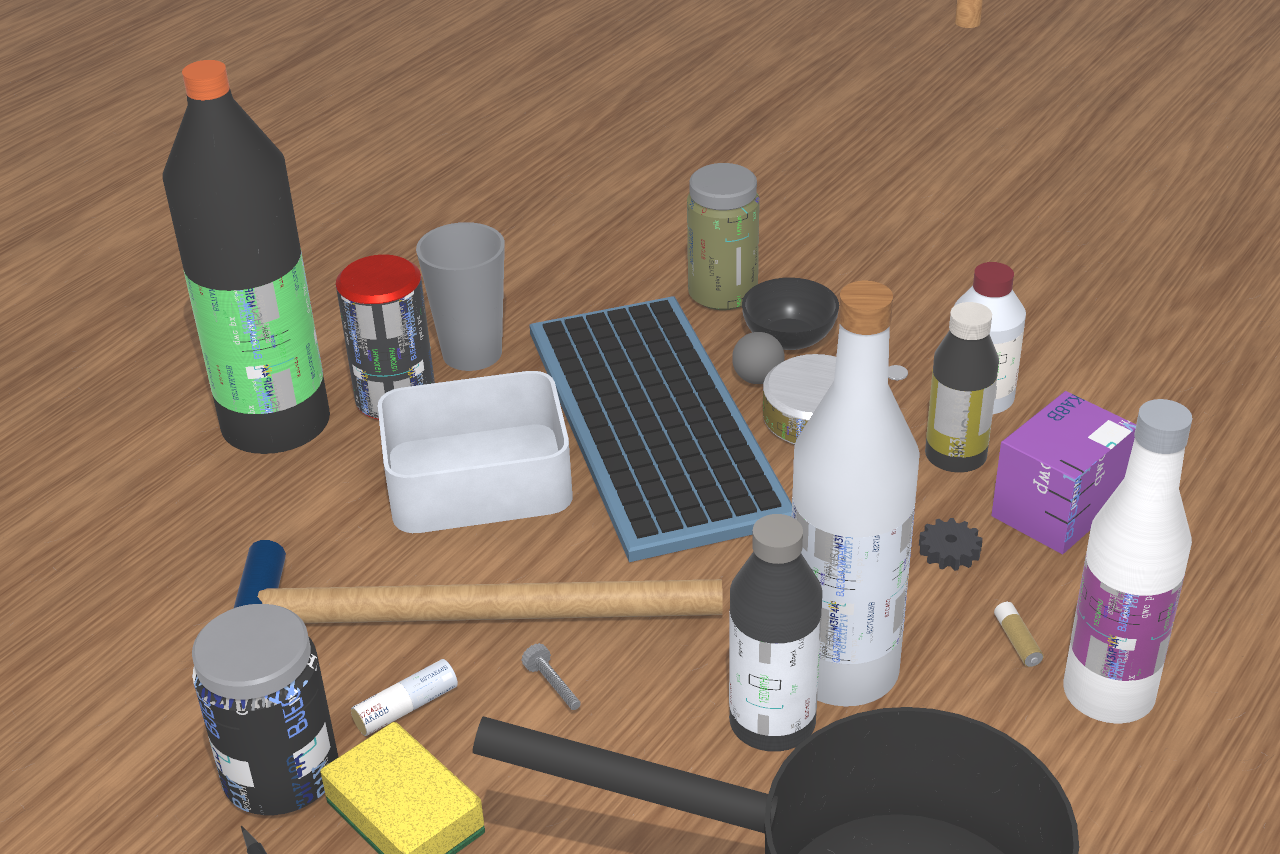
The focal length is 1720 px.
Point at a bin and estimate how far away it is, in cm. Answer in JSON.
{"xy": [475, 438], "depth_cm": 136.6}
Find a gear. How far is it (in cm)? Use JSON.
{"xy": [950, 544], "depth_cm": 124.2}
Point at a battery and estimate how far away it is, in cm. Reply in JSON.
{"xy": [1018, 634], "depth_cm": 116.6}
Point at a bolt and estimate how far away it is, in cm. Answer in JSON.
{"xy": [540, 662], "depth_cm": 115.9}
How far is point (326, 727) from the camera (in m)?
1.070
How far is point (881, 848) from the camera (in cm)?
104.2
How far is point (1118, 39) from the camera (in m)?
1.884
